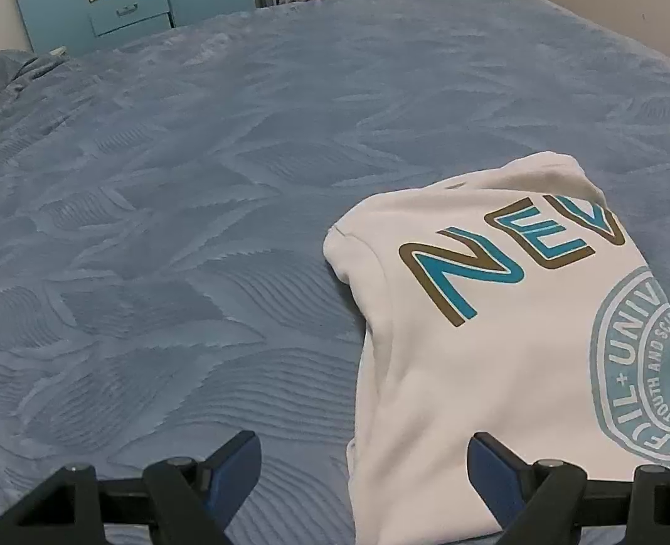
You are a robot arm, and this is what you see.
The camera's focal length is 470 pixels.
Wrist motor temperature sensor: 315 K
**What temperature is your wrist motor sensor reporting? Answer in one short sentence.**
My wrist motor sensor is reporting 315 K.

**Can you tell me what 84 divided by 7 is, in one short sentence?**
84 divided by 7 is 12.

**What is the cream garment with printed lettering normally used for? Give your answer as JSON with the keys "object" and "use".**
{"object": "cream garment with printed lettering", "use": "wearing on the upper body"}

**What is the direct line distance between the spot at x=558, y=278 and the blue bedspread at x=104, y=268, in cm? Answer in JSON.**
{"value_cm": 41.9}

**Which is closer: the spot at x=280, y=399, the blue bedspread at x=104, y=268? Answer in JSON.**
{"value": "spot at x=280, y=399"}

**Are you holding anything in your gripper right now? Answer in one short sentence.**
No, I'm not holding anything.

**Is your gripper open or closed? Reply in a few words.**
It is open.

